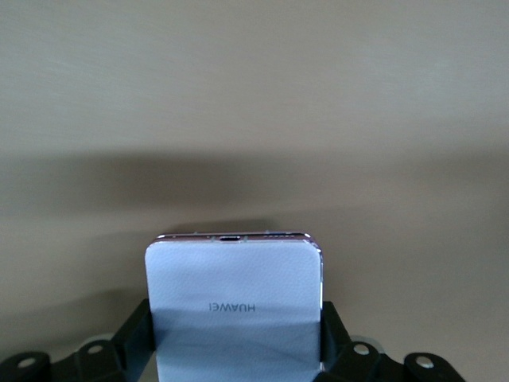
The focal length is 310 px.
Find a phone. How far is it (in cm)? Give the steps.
Location: (235, 298)
Edge pixels: (150, 307), (320, 307)
Apparent size = 320 − 150 = 170 px
Physical size ≈ 7.5 cm
Depth = focal length × physical size ÷ apparent size = 310 × 7.5 ÷ 170 = 13.7 cm
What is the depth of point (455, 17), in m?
0.195
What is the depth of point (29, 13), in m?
0.125
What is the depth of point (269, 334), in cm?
13.6
